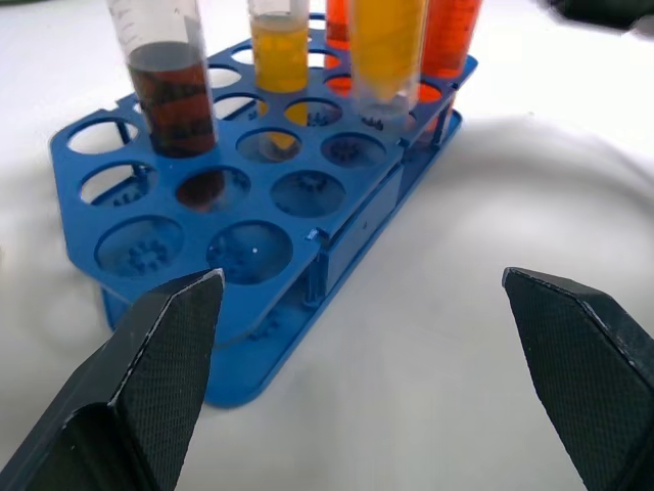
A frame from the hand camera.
### Give me the depth of the point at column 28, row 313. I need it in cm. Format: JSON
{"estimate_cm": 16.5}

### Depth check: which is nearer the camera, the point at column 454, row 208 or the point at column 180, row 442? Format: JSON
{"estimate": "point at column 180, row 442"}

### Estimate how far from the lens the point at column 566, row 298 is. I need it in cm. Format: JSON
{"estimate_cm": 7.6}

